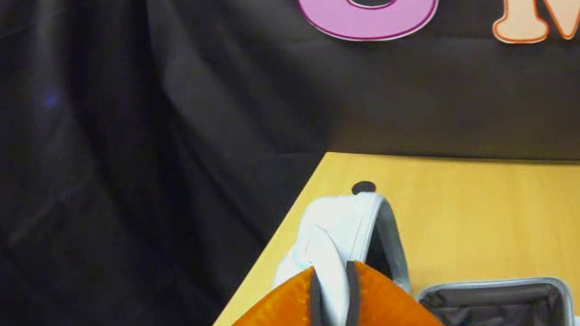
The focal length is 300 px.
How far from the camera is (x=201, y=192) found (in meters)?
0.802

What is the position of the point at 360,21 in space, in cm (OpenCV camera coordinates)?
(12.0, -29.2, 46.8)

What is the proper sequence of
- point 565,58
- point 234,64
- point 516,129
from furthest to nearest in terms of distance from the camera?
point 234,64, point 516,129, point 565,58

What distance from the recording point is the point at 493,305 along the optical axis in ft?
0.980

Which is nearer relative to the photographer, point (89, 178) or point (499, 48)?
point (499, 48)

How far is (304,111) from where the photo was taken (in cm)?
67.4

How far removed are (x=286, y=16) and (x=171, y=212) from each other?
58.8 cm

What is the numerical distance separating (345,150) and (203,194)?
417mm

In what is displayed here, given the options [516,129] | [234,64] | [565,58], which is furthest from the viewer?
[234,64]

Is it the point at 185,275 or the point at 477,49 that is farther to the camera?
the point at 185,275

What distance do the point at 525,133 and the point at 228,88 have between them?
70.1 cm

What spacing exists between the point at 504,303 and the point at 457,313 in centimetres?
7.3

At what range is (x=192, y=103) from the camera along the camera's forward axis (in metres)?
0.715

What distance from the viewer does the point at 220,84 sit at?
0.691m

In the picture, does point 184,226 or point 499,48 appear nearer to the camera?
point 499,48

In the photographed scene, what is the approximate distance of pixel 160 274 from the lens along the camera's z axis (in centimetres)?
65.6

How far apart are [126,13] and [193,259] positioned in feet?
2.391

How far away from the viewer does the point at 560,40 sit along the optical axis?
315 mm

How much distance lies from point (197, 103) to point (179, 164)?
0.184 metres

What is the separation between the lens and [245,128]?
2.475 feet

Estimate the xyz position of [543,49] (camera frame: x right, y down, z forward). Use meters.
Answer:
(0.450, -0.230, 0.345)

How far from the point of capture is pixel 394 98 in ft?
1.832

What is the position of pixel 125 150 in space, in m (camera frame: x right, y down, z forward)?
(-0.373, -0.024, 0.592)
